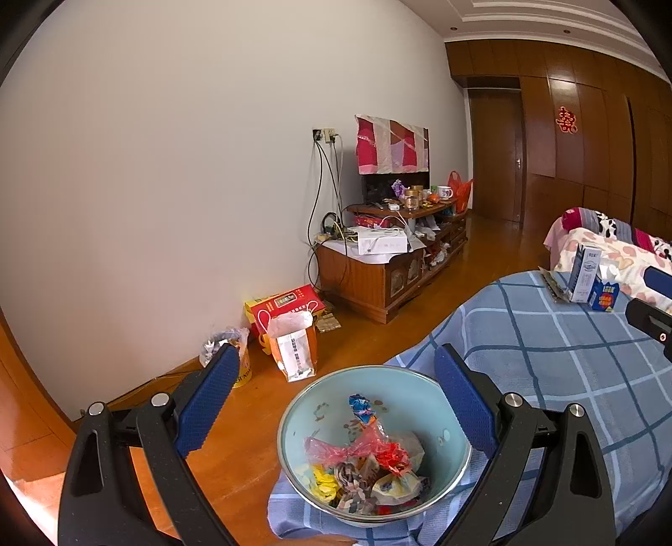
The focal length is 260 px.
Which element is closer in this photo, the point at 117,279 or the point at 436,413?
the point at 436,413

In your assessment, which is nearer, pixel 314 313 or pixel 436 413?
pixel 436 413

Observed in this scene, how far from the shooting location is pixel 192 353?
1120 mm

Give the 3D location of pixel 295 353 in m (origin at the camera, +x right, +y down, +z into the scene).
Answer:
(-0.171, 0.319, 1.036)

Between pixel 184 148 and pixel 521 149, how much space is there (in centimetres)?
402.5

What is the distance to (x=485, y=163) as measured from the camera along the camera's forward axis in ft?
10.816

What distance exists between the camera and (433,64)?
85.55 inches

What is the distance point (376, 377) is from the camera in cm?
35.1

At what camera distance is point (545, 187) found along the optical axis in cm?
238.1

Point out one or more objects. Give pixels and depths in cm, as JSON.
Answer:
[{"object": "red box", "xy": [285, 305], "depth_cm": 121.8}, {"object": "red plastic bag", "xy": [361, 447], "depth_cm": 29.3}, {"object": "cluttered TV cabinet", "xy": [378, 272], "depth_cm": 130.6}]

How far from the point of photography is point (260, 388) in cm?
104.9

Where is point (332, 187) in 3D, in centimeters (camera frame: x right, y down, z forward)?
(-2.9, -54.0, 152.3)

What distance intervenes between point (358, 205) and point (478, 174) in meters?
2.984

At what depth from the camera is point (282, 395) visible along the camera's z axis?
1.011 metres

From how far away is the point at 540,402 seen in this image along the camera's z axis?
22.0cm

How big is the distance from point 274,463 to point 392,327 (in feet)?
3.062

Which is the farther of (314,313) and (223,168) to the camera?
(314,313)

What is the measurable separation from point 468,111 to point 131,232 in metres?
4.428
